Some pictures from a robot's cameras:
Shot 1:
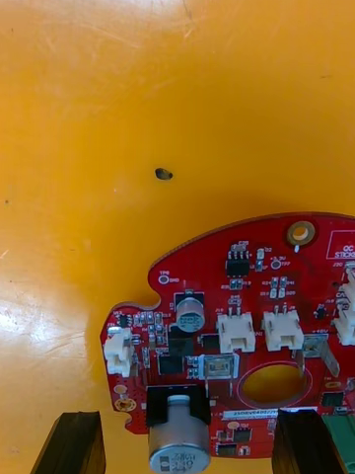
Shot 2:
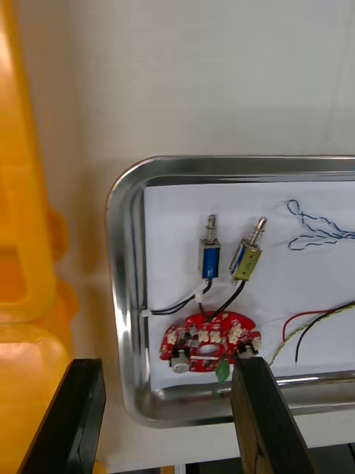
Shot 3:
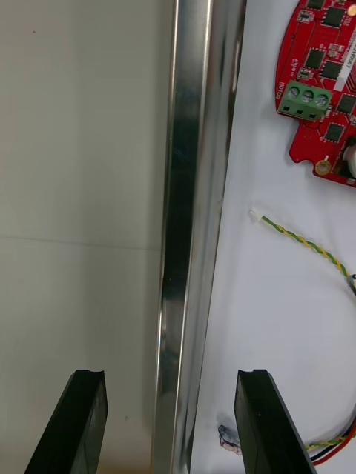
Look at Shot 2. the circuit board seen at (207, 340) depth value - 26.4 centimetres
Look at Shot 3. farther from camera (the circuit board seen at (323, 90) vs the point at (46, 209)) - The point at (46, 209)
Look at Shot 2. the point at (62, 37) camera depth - 17.5 centimetres
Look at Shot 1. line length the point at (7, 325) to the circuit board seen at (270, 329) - 7.1 centimetres
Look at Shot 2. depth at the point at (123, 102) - 19.2 centimetres
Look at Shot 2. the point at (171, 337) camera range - 24.9 centimetres
